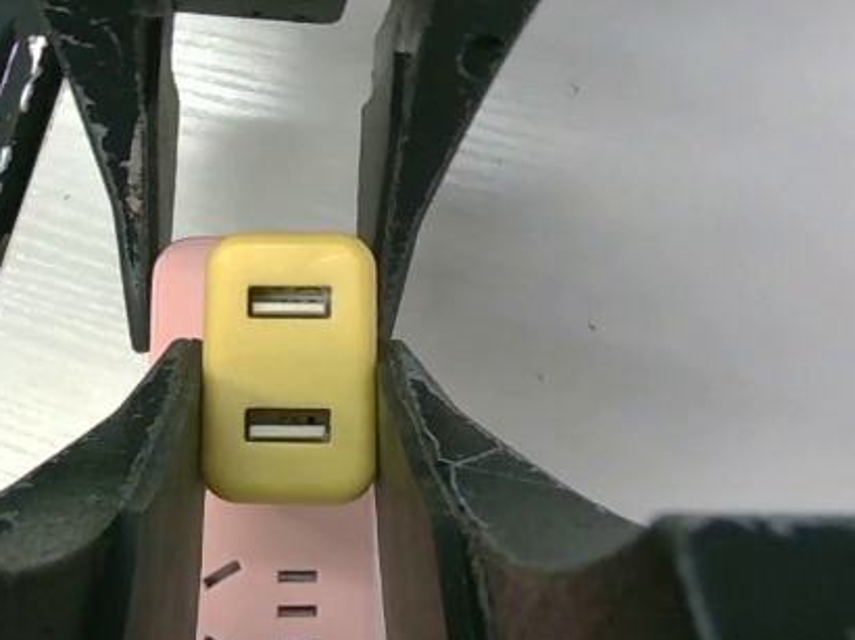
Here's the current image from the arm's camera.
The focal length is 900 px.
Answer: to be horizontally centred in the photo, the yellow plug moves right.
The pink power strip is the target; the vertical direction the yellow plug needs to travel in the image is down.
